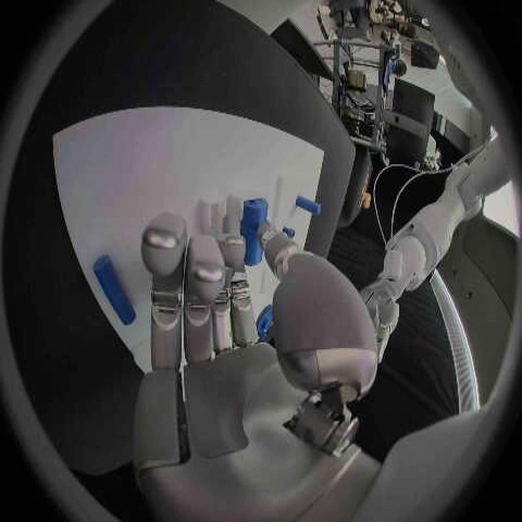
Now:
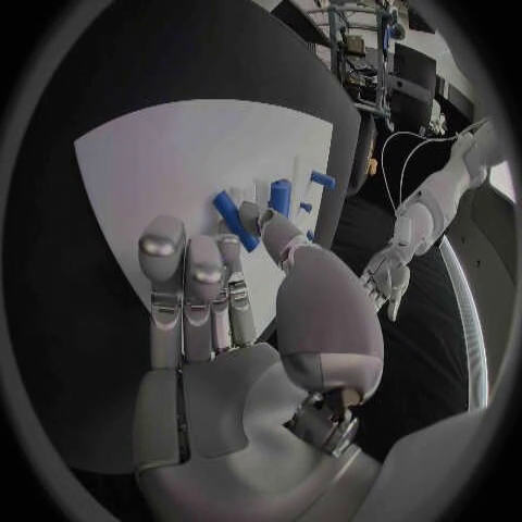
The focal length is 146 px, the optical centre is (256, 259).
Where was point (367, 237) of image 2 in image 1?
[357, 270]
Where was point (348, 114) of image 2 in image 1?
[342, 144]
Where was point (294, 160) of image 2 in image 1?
[277, 181]
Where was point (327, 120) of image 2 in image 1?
[319, 146]
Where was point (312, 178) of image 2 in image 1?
[298, 204]
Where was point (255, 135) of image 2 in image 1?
[233, 149]
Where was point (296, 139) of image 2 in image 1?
[281, 160]
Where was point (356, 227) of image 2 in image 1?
[346, 259]
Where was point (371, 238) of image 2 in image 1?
[361, 271]
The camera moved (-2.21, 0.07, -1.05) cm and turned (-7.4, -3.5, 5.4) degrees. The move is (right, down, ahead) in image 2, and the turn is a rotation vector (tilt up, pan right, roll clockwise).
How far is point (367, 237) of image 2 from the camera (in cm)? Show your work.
In image 1: (357, 270)
Lens distortion: too large to triangulate
Estimated depth ≈ 143.9 cm
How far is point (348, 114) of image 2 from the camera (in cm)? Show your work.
In image 1: (342, 144)
Lens distortion: too large to triangulate
Estimated depth ≈ 28.4 cm
